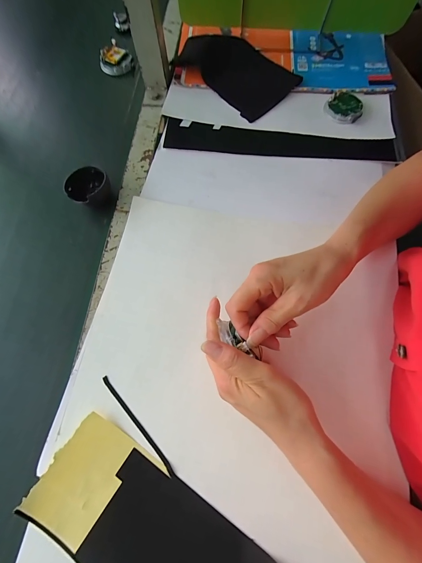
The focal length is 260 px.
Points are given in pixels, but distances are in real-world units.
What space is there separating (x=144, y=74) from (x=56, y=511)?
615 mm

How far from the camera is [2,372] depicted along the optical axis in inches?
12.90

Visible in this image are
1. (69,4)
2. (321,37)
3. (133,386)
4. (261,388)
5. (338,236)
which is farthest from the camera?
(69,4)

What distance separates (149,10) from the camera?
1.190 ft

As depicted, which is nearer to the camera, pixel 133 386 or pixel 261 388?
pixel 261 388

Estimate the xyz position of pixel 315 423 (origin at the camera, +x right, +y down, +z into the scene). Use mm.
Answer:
(88, 120, 216)

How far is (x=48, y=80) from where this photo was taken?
64.0 cm

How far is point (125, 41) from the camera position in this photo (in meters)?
0.549

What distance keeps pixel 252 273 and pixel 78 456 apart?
0.260 metres

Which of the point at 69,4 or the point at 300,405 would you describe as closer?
the point at 300,405

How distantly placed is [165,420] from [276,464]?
0.127 m

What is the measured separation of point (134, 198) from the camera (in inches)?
14.57

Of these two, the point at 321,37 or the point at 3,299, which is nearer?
the point at 3,299

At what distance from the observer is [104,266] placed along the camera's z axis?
0.349 meters

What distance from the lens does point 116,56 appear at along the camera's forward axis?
0.490 metres

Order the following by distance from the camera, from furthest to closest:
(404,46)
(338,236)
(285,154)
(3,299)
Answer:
1. (404,46)
2. (285,154)
3. (3,299)
4. (338,236)

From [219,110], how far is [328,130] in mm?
183

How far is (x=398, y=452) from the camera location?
265 mm

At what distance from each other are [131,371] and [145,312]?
74 millimetres

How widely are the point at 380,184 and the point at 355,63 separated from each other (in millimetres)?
306

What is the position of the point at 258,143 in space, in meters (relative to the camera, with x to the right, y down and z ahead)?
(0.074, -0.217, 0.402)

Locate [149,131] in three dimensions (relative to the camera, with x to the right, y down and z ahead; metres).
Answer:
(-0.103, -0.251, 0.428)

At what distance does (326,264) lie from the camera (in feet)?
0.762
